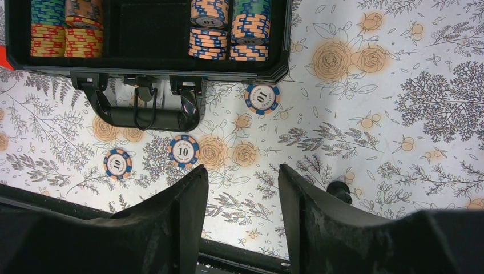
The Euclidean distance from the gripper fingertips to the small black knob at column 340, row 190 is 155 millimeters.
